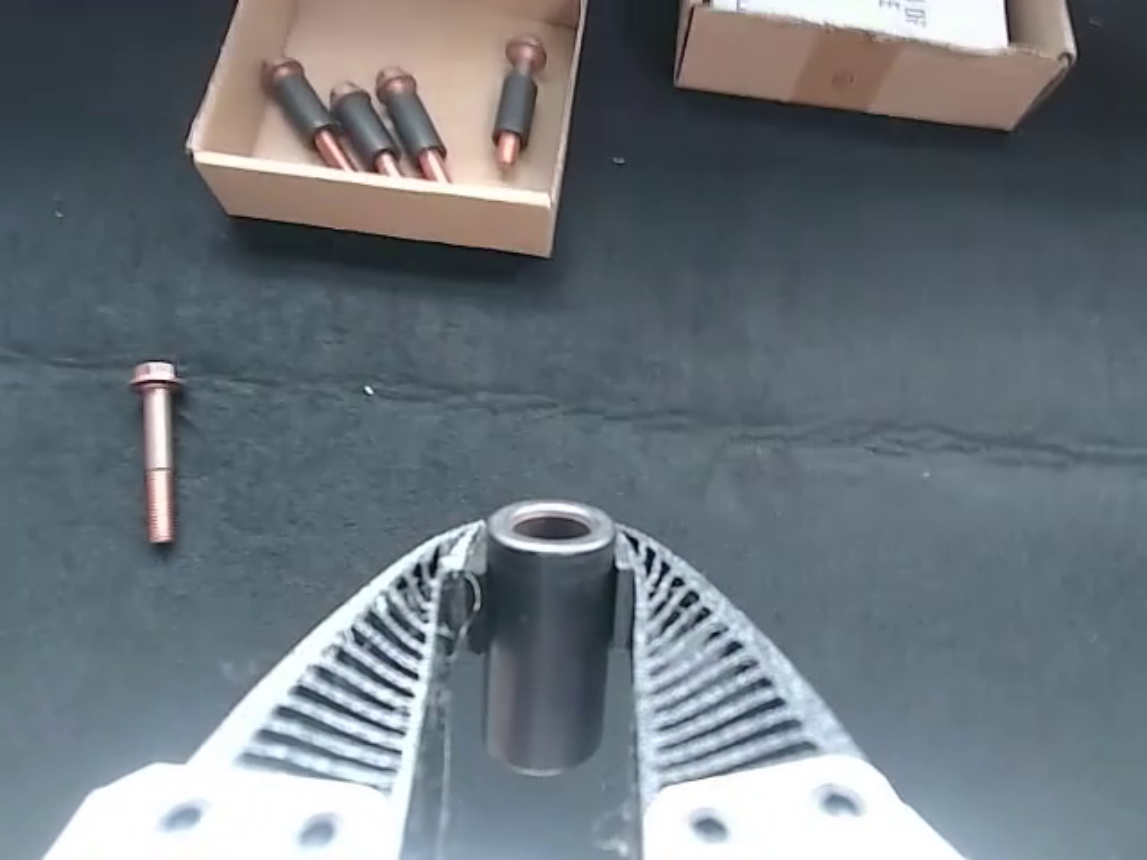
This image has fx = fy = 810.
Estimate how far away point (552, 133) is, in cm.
42.2
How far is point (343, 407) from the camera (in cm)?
36.2
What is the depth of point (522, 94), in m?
0.410
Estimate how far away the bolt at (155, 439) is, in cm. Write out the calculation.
Actual span ≈ 7.7 cm
Opposite edges: (155, 361), (155, 543)
Span in pixels = 543 - 361 = 182 px
Distance from the camera = focal length × actual span / span in pixels = 810 × 7.7 / 182 = 34.3 cm
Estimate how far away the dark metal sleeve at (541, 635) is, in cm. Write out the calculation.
Actual span ≈ 4.2 cm
Opposite edges: (525, 771), (557, 502)
Span in pixels = √((557 - 525)² + (771 - 502)²) = 271 px
Distance from the camera = focal length × actual span / span in pixels = 810 × 4.2 / 271 = 12.6 cm
